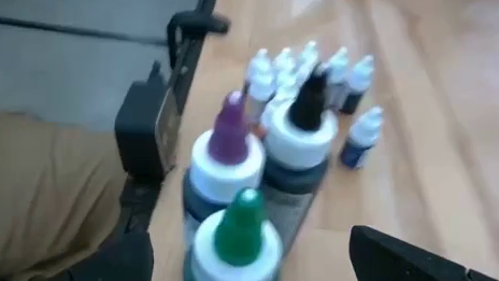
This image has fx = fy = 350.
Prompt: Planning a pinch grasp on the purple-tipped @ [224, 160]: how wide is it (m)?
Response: 0.011 m

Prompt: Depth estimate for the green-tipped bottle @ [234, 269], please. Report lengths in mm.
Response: 102 mm

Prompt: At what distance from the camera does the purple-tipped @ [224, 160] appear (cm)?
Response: 12.2 cm

